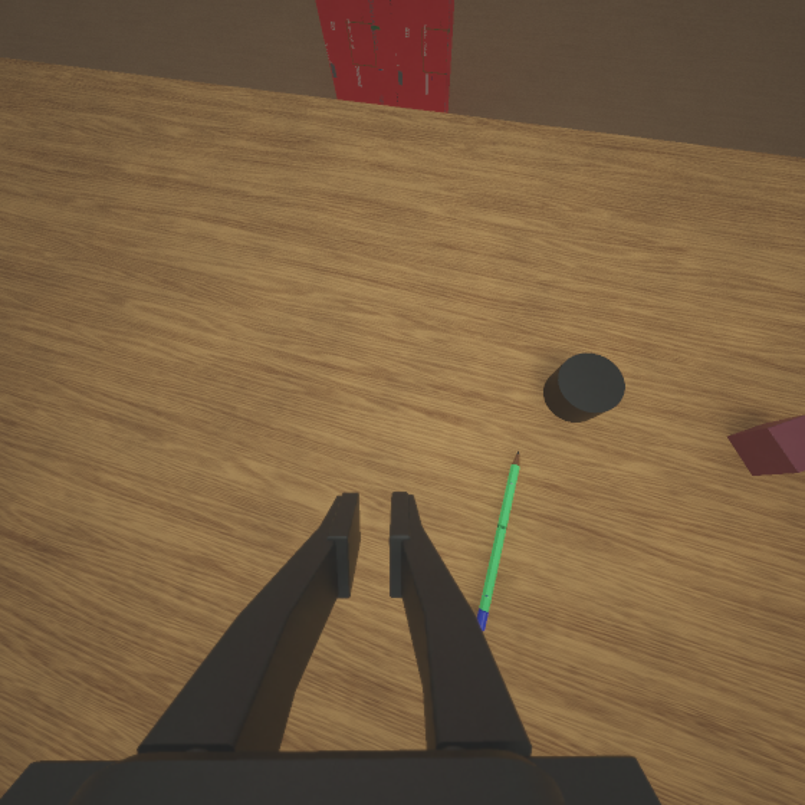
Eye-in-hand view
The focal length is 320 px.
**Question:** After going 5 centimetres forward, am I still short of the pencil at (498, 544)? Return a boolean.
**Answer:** true

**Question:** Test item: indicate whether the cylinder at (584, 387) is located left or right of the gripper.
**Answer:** right

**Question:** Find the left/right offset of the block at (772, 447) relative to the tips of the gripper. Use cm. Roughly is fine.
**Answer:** 29 centimetres right

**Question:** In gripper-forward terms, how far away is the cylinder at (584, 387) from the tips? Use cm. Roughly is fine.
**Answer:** 14 centimetres

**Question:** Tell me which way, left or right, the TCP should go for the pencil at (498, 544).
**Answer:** right

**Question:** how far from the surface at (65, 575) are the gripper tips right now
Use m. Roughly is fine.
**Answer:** 0.34 metres

